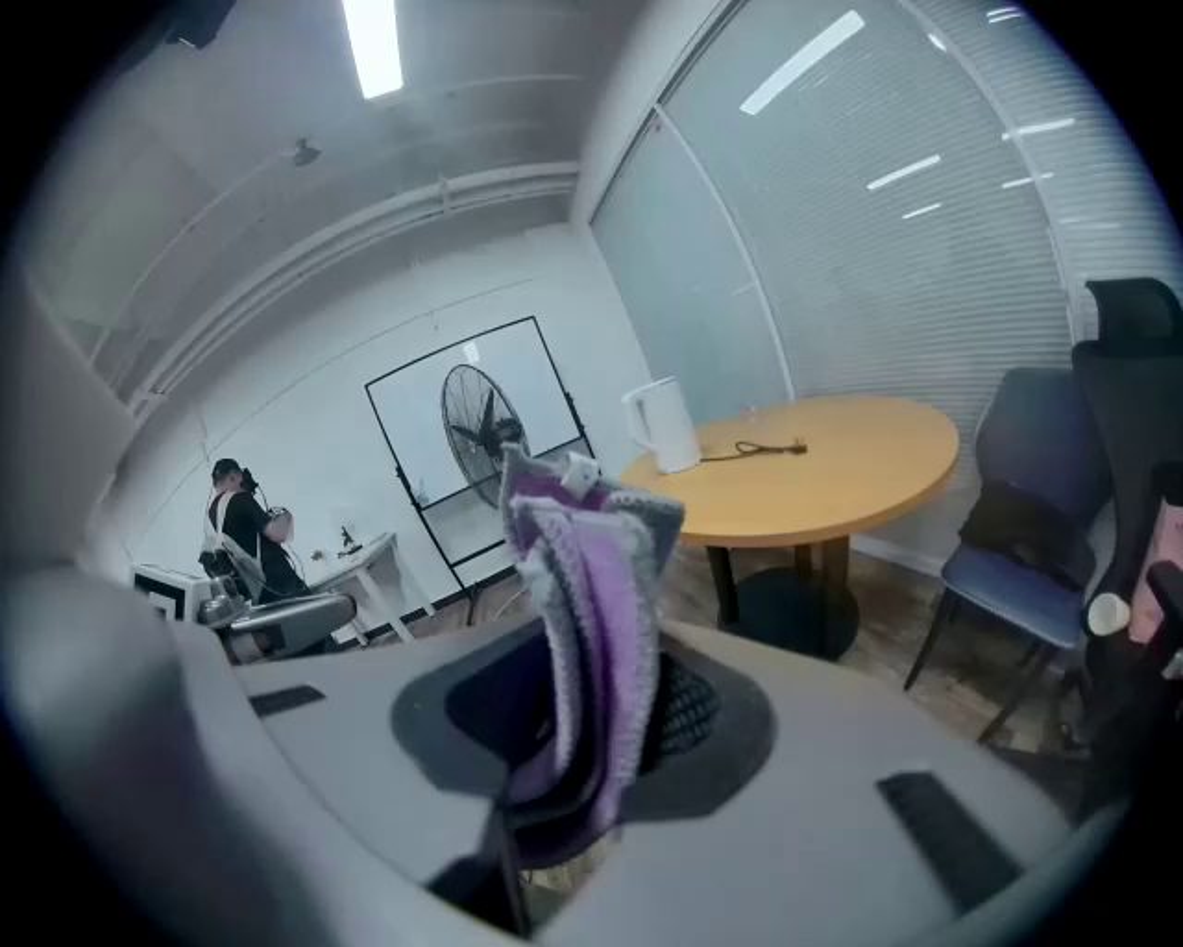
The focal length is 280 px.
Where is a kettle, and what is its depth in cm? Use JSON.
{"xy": [660, 424], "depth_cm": 74.8}
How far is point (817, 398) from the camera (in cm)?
94.6
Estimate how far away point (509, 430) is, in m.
1.375
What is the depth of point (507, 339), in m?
1.706
